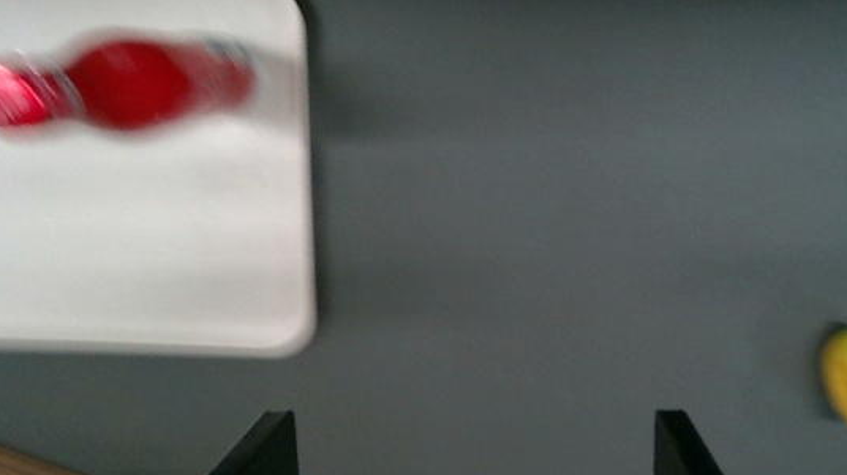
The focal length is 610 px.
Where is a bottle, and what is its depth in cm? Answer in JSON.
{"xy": [131, 82], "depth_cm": 26.2}
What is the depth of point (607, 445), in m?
0.484
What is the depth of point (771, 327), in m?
0.462
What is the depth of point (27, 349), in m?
0.435
